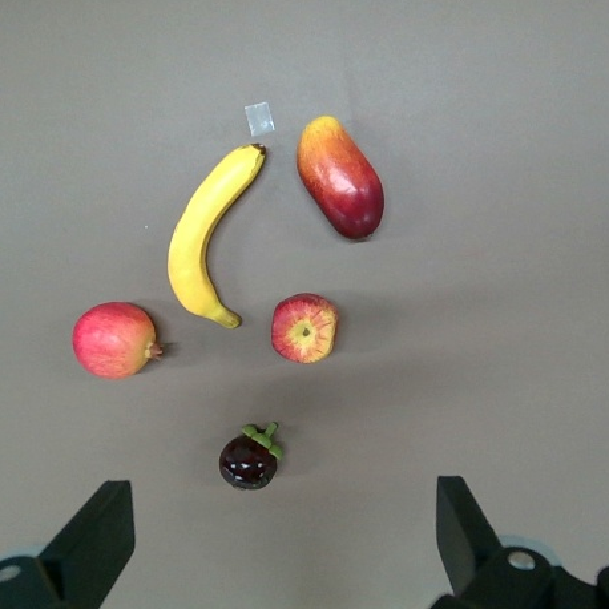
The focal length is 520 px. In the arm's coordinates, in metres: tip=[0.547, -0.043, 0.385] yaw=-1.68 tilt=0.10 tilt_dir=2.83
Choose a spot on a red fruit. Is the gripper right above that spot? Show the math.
Red fruit: at (306, 317)
Where the gripper would land: (318, 284)
Offset right in the image ≈ -0.011 m
Offset up in the image ≈ -0.022 m
Image right, in the arm's axes = (cos(yaw), sin(yaw)) = (cos(-1.68), sin(-1.68)) = (-0.109, -0.994)
Image up, in the arm's axes = (-sin(yaw), cos(yaw)) = (0.994, -0.109)
Move = offset right · image right + offset up · image up = -0.011 · (-0.109, -0.994) + (-0.022) · (0.994, -0.109) = (-0.021, 0.013) m
Target = tip + move = (0.547, -0.043) + (-0.021, 0.013) = (0.526, -0.030) m
Length of the move = √((-0.021)² + 0.013²) = 0.025 m
Lined up (within 0.02 m)? 0.025 ≥ 0.02, so no
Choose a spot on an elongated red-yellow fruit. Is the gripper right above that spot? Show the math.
Elongated red-yellow fruit: at (335, 170)
Where the gripper would land: (318, 284)
Offset right in the image ≈ 0.020 m
Offset up in the image ≈ 0.115 m
Image right, in the arm's axes = (cos(yaw), sin(yaw)) = (cos(-1.68), sin(-1.68)) = (-0.109, -0.994)
Image up, in the arm's axes = (-sin(yaw), cos(yaw)) = (0.994, -0.109)
Move = offset right · image right + offset up · image up = 0.020 · (-0.109, -0.994) + 0.115 · (0.994, -0.109) = (0.112, -0.032) m
Target = tip + move = (0.547, -0.043) + (0.112, -0.032) = (0.659, -0.075) m
Length of the move = √(0.112² + (-0.032)²) = 0.116 m
Lined up (within 0.02 m)? 0.116 ≥ 0.02, so no
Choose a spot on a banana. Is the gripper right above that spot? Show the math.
Banana: at (238, 169)
Where the gripper would land: (318, 284)
Offset right in the image ≈ -0.073 m
Offset up in the image ≈ 0.119 m
Image right, in the arm's axes = (cos(yaw), sin(yaw)) = (cos(-1.68), sin(-1.68)) = (-0.109, -0.994)
Image up, in the arm's axes = (-sin(yaw), cos(yaw)) = (0.994, -0.109)
Move = offset right · image right + offset up · image up = -0.073 · (-0.109, -0.994) + 0.119 · (0.994, -0.109) = (0.126, 0.060) m
Target = tip + move = (0.547, -0.043) + (0.126, 0.060) = (0.673, 0.017) m
Length of the move = √(0.126² + 0.060²) = 0.140 m
Lined up (within 0.02 m)? 0.140 ≥ 0.02, so no
